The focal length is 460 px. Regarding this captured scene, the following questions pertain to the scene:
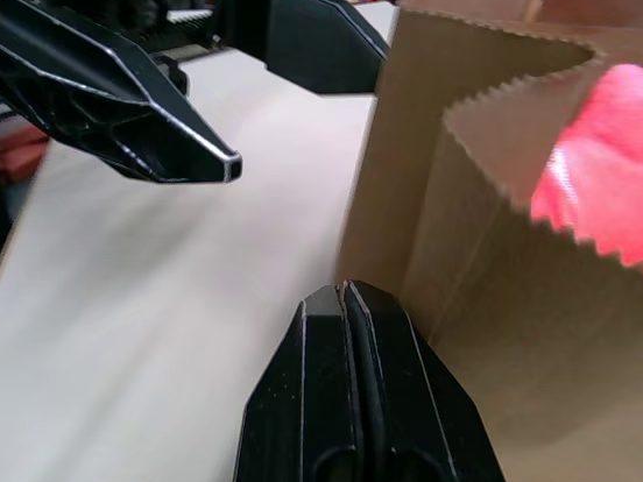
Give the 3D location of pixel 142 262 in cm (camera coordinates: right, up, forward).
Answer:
(-9.3, -1.1, 23.8)

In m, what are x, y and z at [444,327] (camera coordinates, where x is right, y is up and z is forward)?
(0.018, -0.013, 0.070)

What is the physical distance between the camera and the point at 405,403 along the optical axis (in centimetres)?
6.0

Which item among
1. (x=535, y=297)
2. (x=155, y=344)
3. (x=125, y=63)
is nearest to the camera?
(x=535, y=297)

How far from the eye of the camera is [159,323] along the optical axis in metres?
0.207

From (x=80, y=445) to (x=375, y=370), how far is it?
14.9cm

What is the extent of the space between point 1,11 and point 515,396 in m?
0.130

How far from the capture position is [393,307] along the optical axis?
0.244 feet

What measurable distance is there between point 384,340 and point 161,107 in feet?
0.207

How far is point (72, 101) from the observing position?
0.320 feet

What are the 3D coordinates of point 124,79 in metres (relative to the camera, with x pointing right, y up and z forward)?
(-0.040, 0.033, 0.093)

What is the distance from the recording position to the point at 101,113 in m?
0.096

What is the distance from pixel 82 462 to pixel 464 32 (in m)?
0.176

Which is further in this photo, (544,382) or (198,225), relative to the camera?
(198,225)

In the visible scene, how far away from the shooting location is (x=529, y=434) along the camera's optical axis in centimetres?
8.1

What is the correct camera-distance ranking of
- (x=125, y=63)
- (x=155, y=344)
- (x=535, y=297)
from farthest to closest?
(x=155, y=344), (x=125, y=63), (x=535, y=297)

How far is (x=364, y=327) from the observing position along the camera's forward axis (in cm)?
7.0

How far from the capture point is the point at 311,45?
14.4cm

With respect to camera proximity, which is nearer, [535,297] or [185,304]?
[535,297]

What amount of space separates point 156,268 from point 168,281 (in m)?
0.012

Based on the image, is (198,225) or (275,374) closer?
(275,374)

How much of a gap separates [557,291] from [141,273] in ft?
0.690

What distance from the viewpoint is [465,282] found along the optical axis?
0.068 metres
